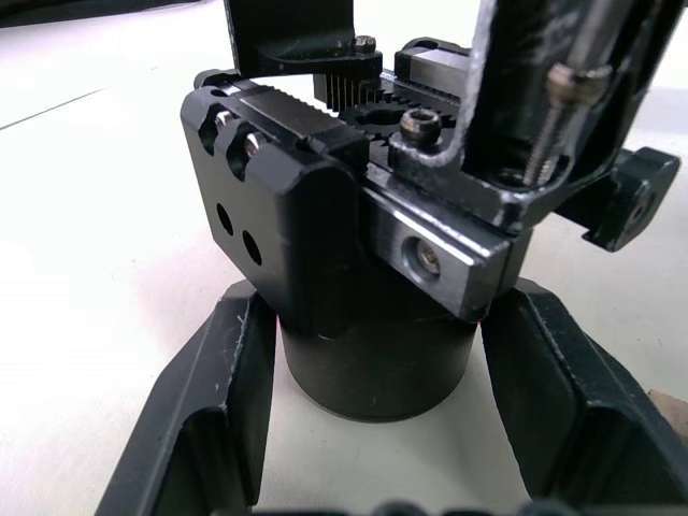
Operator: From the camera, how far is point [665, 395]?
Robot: About 9.1 centimeters.
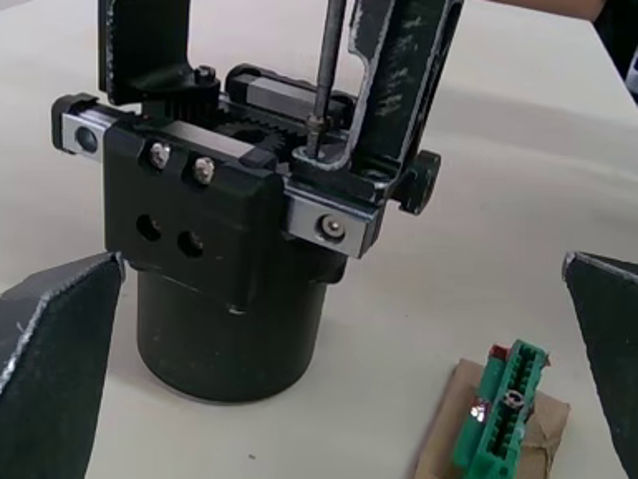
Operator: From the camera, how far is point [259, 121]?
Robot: About 15.6 centimeters.
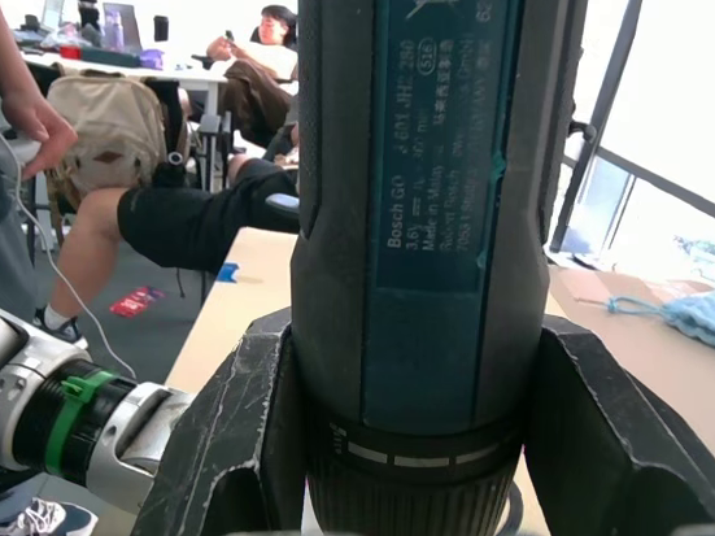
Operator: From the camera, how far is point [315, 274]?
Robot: About 6.8 centimeters.
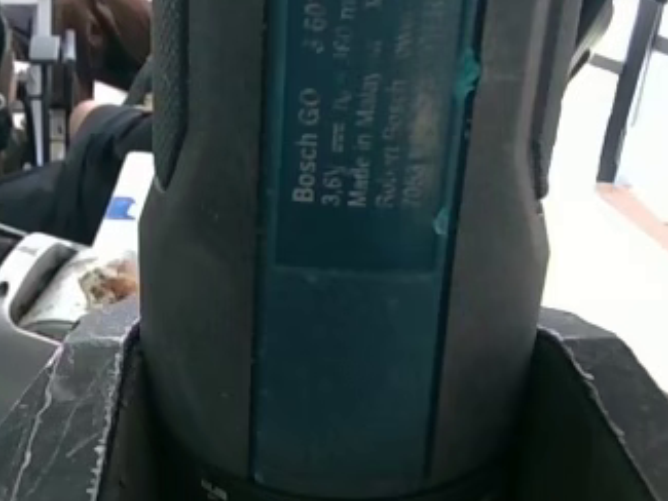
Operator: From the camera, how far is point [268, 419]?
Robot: About 7.0 centimeters.
